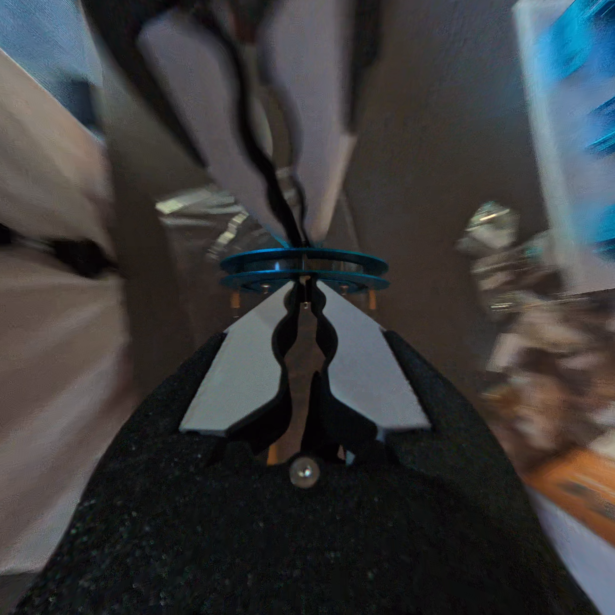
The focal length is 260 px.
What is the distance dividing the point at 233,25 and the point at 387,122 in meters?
0.212

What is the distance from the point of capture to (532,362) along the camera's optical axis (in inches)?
9.96

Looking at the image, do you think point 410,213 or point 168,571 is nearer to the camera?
point 168,571

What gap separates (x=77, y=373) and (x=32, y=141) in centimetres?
16.7

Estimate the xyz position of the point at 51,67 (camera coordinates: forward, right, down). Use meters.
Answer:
(0.989, -0.980, -0.920)

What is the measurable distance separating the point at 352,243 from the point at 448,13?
26.3 cm

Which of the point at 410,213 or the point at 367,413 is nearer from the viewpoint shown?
the point at 367,413

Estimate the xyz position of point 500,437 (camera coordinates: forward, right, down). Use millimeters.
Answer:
(250, 187, 126)

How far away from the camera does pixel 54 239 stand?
18.3cm

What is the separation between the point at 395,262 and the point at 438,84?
0.191 meters

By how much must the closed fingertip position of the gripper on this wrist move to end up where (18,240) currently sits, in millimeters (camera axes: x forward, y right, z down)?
(11, -181, -27)

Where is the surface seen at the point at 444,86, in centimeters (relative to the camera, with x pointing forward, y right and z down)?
(26.5, 14.1, -22.7)

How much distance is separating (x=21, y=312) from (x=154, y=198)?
14.5cm

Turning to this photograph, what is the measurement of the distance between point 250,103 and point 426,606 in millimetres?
162

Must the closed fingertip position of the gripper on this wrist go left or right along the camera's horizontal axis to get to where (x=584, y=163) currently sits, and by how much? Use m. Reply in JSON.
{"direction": "right", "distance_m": 0.286}

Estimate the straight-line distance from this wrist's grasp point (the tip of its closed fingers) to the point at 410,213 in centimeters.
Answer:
16.9

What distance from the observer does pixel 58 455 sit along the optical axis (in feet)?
0.554

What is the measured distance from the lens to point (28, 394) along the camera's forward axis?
0.502 feet

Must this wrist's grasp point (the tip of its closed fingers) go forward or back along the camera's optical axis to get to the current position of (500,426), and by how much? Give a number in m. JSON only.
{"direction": "forward", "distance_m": 0.099}

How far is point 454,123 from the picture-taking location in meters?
0.265

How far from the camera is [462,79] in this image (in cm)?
26.7

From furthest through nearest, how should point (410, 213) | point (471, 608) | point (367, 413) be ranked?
point (410, 213)
point (367, 413)
point (471, 608)

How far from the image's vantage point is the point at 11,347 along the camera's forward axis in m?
0.144

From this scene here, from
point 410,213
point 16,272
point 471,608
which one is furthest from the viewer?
point 410,213

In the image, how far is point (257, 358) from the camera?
0.083m

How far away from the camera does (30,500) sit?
15.1cm

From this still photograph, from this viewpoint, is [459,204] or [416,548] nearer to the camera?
[416,548]
